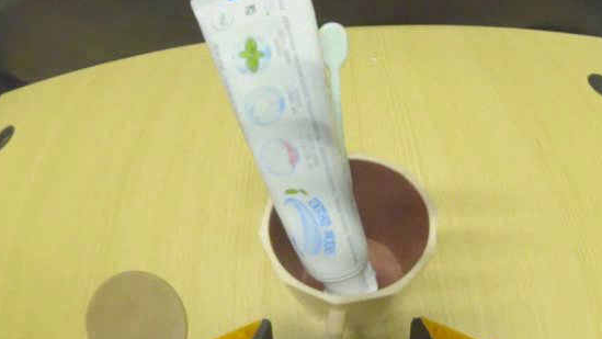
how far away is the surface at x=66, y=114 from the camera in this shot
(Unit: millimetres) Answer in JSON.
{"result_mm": 363}
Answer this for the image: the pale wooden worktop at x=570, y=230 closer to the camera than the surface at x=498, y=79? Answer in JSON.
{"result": true}
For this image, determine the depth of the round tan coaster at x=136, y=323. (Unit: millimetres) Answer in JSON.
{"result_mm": 202}
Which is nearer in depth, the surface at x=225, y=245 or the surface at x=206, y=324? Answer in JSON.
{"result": "surface at x=206, y=324"}
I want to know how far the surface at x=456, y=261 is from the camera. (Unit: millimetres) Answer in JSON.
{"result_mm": 207}
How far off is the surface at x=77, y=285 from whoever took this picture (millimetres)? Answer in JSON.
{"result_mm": 223}
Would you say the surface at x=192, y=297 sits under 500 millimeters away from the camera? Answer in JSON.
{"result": true}
